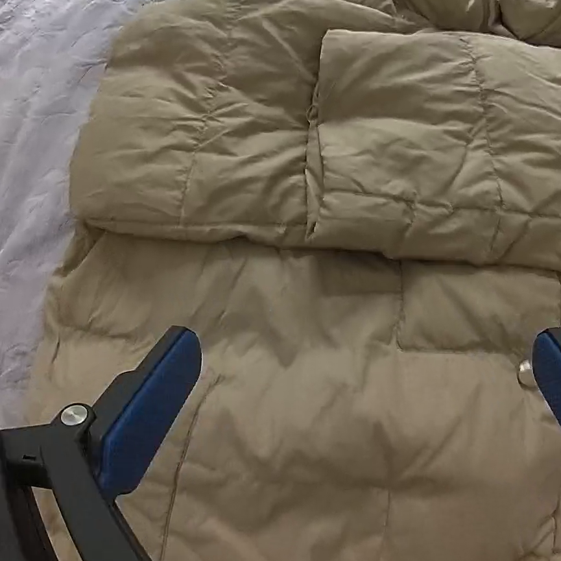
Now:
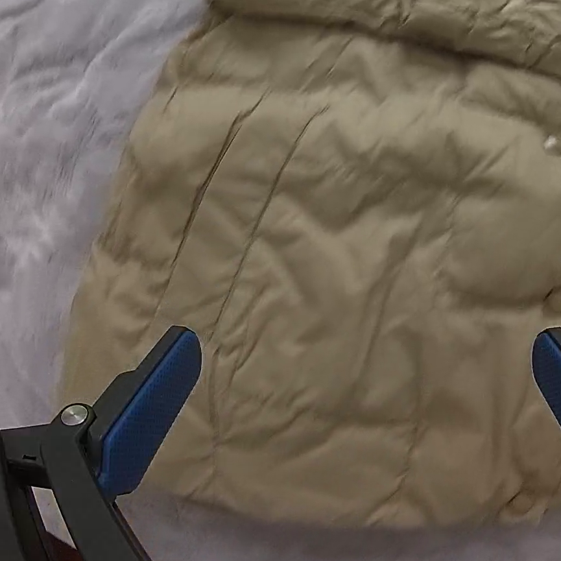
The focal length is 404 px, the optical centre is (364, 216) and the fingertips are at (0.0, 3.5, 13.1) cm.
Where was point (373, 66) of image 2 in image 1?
[277, 303]
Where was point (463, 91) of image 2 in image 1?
[400, 328]
